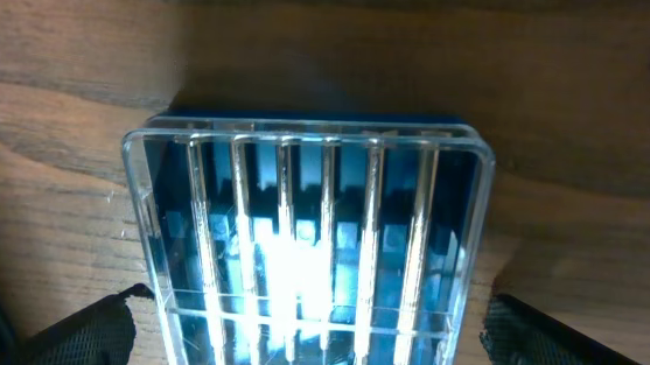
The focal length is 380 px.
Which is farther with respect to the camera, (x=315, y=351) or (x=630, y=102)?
(x=315, y=351)

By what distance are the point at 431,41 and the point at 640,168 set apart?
0.172 feet

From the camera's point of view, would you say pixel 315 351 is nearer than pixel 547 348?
No

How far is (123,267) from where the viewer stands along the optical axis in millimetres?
107

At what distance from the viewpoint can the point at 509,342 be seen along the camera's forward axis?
0.086 m

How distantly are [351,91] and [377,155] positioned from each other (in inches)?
0.61

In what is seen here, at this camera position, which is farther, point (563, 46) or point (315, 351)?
point (315, 351)

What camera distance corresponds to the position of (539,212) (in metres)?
0.089

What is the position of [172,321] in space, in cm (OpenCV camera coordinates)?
(-4.0, 3.6, 9.7)

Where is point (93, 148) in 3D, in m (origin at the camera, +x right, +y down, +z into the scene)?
(-0.058, -0.009, 0.092)

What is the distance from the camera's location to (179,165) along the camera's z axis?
0.081 metres

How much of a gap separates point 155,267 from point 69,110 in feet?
0.143

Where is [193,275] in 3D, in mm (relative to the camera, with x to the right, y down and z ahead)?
(-33, 23, 93)

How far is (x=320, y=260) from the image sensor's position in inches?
3.48

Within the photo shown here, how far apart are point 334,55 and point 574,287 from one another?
0.269 feet

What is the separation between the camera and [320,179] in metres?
0.081

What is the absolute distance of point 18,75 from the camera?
0.281 ft

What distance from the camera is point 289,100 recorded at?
83mm

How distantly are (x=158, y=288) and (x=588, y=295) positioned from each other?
10.8cm

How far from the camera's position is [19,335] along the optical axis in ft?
0.406
